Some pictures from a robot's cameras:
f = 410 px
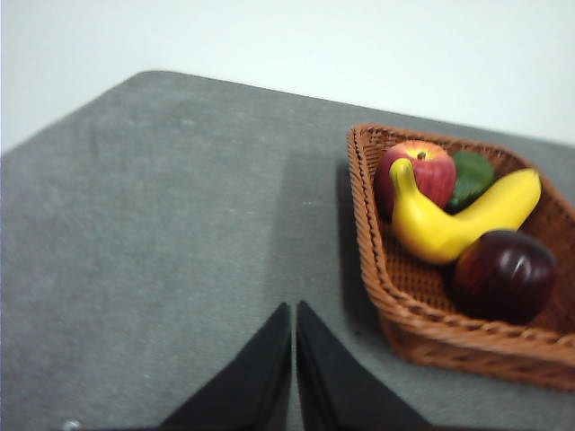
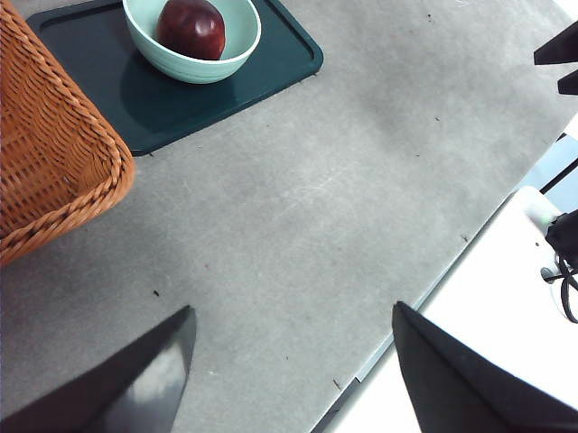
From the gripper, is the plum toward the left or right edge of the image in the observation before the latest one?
Right

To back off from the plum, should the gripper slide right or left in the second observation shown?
Right

